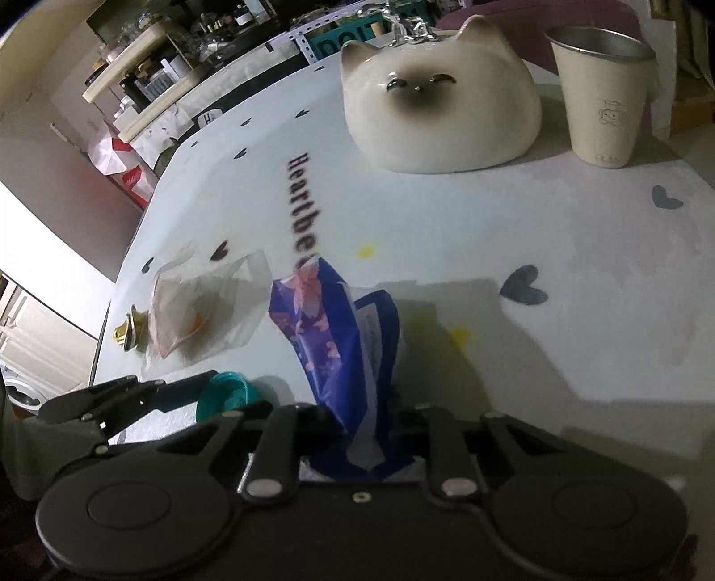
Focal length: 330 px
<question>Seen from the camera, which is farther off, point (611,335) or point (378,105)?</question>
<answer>Point (378,105).</answer>
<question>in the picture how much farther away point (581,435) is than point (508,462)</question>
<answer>~6.1 cm.</answer>
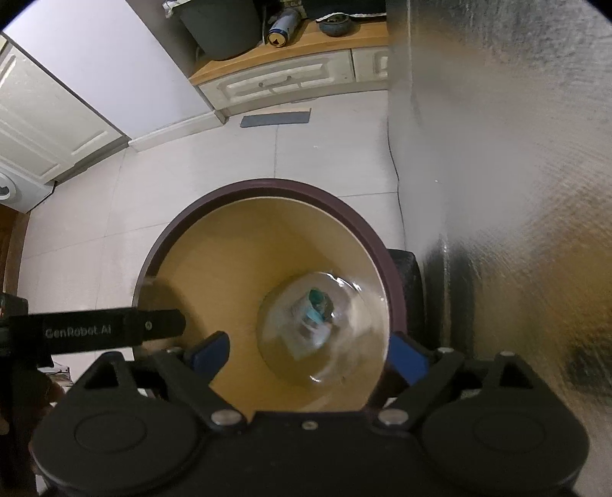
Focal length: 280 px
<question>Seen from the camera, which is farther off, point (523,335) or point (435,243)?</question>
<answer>Point (435,243).</answer>
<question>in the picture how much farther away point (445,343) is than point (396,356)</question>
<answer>~18.7 cm.</answer>
